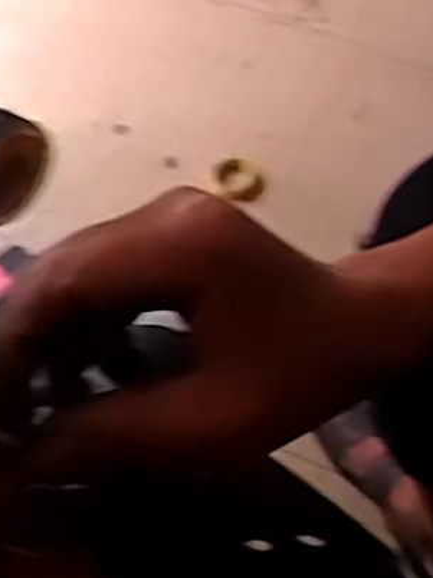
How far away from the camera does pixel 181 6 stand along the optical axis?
127.8cm

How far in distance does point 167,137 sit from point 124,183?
0.09m

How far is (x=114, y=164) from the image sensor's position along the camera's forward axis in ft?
3.79

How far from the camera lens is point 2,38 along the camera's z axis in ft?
4.01

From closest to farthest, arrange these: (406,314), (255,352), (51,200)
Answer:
(255,352)
(406,314)
(51,200)

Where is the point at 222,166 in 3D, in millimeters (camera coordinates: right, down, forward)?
(8, -159, 1114)

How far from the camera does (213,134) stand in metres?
1.16

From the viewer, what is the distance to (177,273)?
0.26 metres

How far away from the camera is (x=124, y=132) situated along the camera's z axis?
1.16 m

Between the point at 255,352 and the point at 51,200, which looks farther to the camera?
the point at 51,200

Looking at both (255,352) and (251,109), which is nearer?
(255,352)

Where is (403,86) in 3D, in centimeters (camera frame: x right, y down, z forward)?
(26.5, -28.7, 122.1)

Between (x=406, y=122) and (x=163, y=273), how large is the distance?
3.303 ft

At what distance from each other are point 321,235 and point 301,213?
0.04 meters

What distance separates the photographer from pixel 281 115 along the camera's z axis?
3.838 ft

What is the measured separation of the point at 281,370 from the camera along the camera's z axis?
0.894 feet

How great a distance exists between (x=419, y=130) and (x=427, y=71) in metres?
0.10

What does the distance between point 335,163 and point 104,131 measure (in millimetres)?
313

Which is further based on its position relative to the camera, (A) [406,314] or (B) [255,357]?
(A) [406,314]

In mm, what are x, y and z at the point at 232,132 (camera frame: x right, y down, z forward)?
(21, -208, 1151)

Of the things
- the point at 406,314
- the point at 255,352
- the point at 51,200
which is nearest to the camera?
the point at 255,352

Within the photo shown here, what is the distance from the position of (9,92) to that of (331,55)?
0.45m

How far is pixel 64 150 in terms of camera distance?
114.4cm
